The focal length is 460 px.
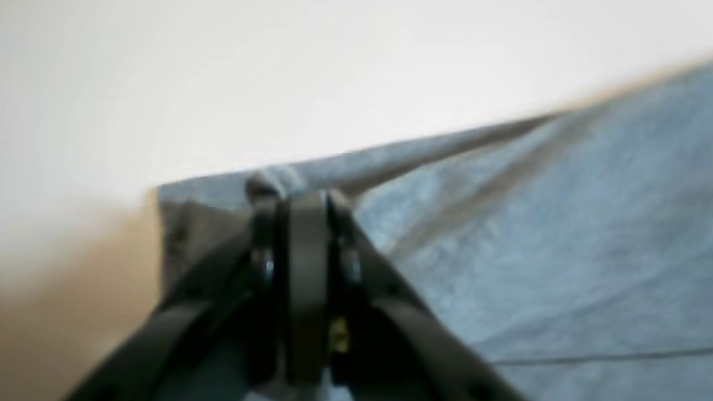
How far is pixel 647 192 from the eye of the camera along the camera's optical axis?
0.195 meters

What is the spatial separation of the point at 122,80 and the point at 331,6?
0.100 meters

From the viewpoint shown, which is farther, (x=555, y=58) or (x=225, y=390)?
(x=555, y=58)

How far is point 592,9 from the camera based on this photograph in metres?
0.207

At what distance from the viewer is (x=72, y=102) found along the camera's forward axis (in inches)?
7.92

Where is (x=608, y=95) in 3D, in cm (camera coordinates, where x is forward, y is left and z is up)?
(20.1, -9.9, 4.1)

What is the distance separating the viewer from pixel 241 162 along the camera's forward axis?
193mm

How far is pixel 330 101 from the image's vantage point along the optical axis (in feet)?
0.656

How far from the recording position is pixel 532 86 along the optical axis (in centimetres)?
20.2

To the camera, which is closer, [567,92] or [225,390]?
[225,390]

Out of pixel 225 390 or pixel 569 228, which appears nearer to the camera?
pixel 225 390

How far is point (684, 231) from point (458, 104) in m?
0.100

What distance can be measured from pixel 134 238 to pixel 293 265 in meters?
0.121

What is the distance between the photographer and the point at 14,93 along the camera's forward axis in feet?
0.664

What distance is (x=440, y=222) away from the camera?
190 millimetres

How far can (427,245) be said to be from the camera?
186mm

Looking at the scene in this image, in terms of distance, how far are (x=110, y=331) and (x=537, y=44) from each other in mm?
214

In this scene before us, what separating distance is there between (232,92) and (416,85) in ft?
0.259

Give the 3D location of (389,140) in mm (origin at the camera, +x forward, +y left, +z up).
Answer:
(197, -13, 24)

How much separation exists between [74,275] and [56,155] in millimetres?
57

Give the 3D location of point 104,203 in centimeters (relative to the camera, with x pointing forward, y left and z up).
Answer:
(19.0, 11.1, -0.1)
